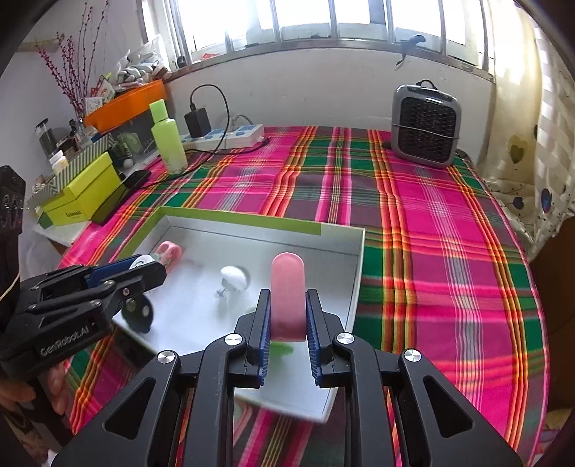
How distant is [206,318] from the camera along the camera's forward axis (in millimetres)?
176

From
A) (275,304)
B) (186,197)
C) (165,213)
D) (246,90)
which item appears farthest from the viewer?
(246,90)

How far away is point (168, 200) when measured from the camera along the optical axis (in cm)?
31.6

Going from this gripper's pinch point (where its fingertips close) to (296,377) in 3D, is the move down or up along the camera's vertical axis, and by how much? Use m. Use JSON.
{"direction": "down", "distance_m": 0.060}

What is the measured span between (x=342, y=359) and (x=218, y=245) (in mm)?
191

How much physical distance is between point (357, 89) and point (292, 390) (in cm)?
58.6

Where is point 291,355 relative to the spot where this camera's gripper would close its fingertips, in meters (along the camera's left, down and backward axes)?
(-0.003, 0.048, -0.019)

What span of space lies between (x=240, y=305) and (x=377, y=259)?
13.2 cm

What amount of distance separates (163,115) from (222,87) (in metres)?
0.28

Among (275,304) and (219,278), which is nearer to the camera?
(275,304)

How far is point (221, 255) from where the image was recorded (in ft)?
0.73

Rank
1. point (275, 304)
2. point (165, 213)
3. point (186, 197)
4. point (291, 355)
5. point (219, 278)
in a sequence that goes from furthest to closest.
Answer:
point (186, 197) > point (165, 213) > point (219, 278) > point (291, 355) > point (275, 304)

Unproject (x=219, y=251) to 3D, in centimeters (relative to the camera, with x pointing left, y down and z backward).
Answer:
(7.0, 1.1, -22.7)

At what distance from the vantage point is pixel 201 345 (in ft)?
0.52

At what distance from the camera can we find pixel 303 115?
1.682 feet

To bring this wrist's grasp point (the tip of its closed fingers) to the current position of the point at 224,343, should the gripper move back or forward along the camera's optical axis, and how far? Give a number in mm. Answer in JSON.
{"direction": "back", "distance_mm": 54}

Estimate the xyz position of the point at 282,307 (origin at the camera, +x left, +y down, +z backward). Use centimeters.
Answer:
(0.2, 3.4, -10.8)

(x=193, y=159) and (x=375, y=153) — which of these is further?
(x=193, y=159)

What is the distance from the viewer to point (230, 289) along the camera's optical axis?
0.18 meters

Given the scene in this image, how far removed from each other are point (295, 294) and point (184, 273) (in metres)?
0.15

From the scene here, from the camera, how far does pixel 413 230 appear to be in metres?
0.21

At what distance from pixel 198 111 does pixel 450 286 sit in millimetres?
545

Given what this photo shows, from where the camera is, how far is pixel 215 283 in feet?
0.66

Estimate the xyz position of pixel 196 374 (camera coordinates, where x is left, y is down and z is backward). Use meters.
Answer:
(0.031, 0.046, -0.062)

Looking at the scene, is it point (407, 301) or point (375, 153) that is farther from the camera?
point (375, 153)

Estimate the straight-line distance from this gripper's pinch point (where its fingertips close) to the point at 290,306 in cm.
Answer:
2.1

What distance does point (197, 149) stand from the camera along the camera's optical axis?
418mm
